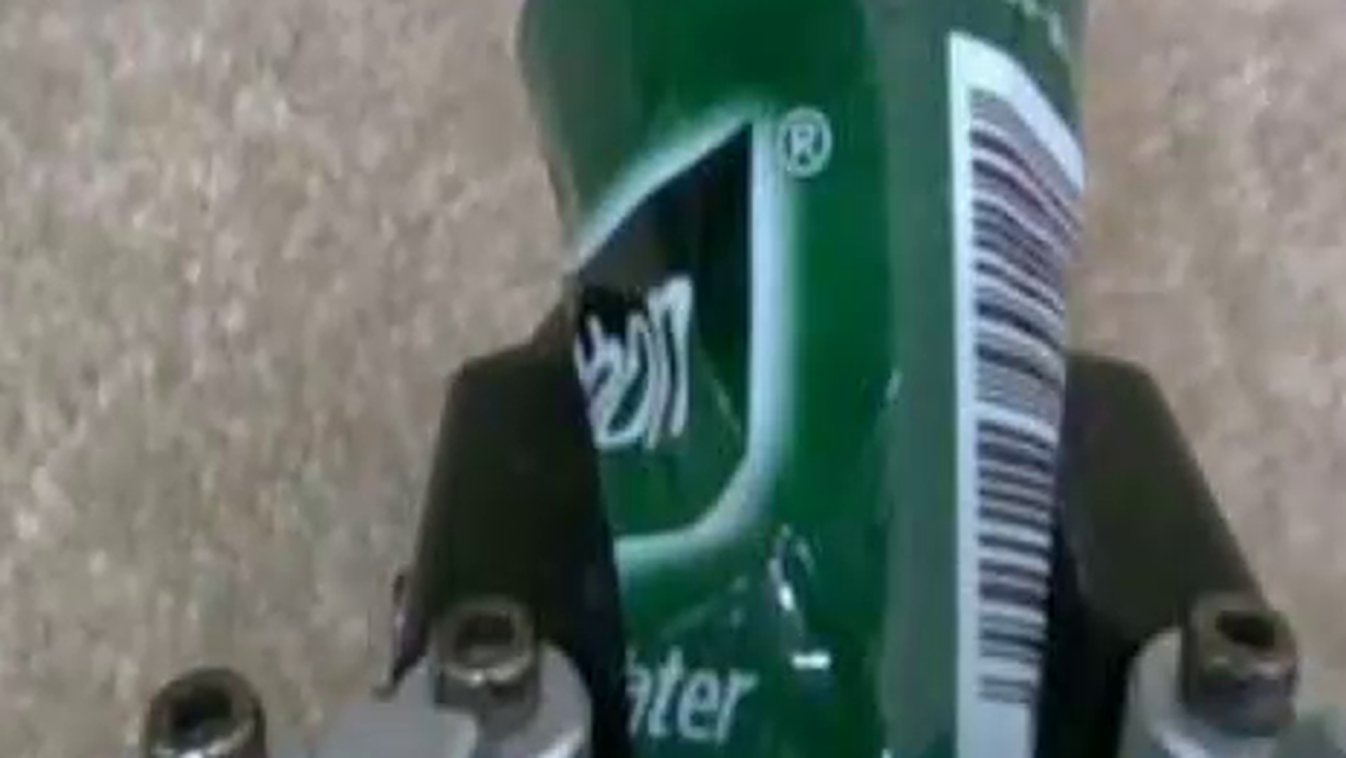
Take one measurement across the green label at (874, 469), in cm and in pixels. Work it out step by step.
Actual size ≈ 3.3 cm
Endpoints: (599, 465), (1051, 472)
Apparent size = √((1051 − 599)² + (472 − 465)²) = 452 px
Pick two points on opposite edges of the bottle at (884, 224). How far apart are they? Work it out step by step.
Actual size ≈ 4.0 cm
Endpoints: (565, 224), (1078, 224)
Apparent size = 1078 − 565 = 513 px
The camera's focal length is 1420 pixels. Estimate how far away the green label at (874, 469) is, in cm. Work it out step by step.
Distance = focal length × actual size ÷ apparent size = 1420 × 3.3 ÷ 452 = 10.4 cm
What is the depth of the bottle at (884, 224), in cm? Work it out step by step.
Distance = focal length × actual size ÷ apparent size = 1420 × 4.0 ÷ 513 = 11.1 cm
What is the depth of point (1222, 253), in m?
0.18
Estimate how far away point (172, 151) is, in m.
0.17
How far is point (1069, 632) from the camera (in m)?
0.10
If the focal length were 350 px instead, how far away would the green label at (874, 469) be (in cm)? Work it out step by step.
Distance = focal length × actual size ÷ apparent size = 350 × 3.3 ÷ 452 = 2.6 cm
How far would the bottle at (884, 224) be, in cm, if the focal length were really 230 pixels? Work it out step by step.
Distance = focal length × actual size ÷ apparent size = 230 × 4.0 ÷ 513 = 1.8 cm
